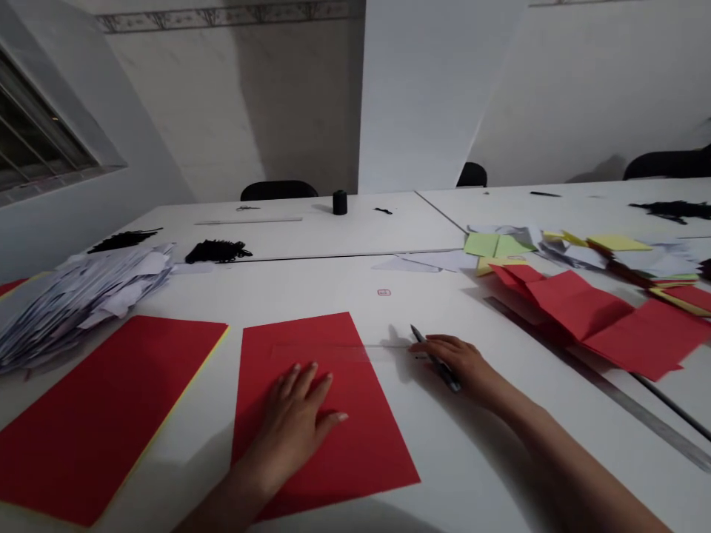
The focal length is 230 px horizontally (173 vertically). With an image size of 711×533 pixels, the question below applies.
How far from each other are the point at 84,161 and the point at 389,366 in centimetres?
186.8

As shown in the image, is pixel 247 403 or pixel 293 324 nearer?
pixel 247 403

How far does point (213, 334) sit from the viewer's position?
1.349 feet

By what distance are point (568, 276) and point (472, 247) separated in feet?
0.70

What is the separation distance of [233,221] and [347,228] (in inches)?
17.42

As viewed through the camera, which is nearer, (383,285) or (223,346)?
(223,346)

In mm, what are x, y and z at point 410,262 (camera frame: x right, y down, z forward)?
(139, -13, 639)

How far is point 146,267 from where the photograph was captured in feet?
1.42

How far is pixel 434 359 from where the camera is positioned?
0.36 metres

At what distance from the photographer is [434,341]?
14.82 inches

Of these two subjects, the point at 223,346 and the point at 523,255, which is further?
the point at 523,255

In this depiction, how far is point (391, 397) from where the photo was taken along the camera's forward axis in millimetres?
347

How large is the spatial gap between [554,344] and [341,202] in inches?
29.56

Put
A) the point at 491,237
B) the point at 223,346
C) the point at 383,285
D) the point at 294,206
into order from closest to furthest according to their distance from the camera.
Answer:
1. the point at 223,346
2. the point at 383,285
3. the point at 491,237
4. the point at 294,206

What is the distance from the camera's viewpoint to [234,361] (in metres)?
0.37

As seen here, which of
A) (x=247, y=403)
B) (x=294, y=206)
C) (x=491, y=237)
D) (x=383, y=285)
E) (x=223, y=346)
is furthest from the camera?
(x=294, y=206)

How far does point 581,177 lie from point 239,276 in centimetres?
297.9

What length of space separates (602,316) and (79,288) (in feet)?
3.21

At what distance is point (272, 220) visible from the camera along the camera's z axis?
855 millimetres

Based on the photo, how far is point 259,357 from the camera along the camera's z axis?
0.38 meters

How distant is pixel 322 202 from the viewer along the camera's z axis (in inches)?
38.93

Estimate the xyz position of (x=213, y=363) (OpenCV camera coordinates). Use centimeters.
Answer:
(-23.8, 21.5, 36.3)

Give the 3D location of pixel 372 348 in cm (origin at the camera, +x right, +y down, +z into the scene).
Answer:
(2.7, 18.8, 41.5)
